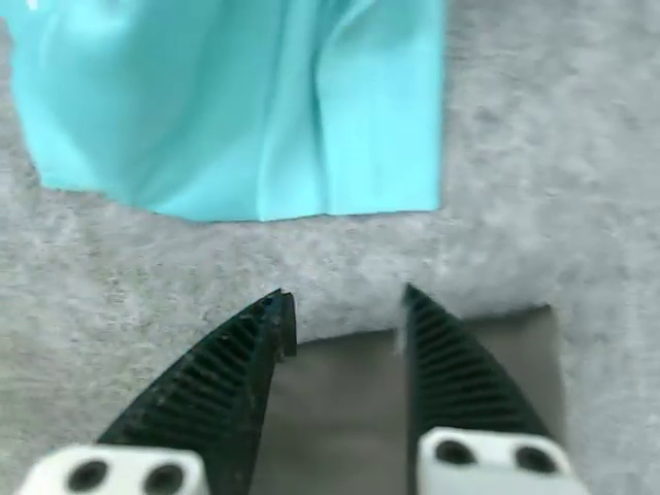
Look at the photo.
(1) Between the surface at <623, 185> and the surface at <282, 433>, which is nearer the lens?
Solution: the surface at <623, 185>
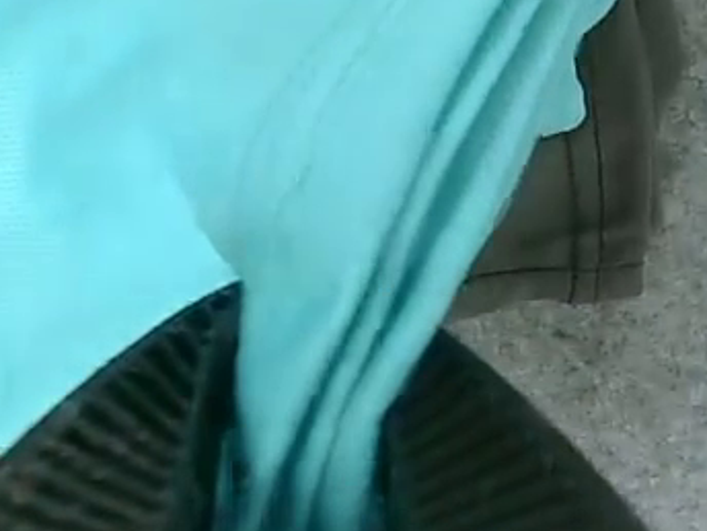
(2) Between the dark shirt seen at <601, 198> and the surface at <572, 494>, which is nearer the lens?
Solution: the surface at <572, 494>
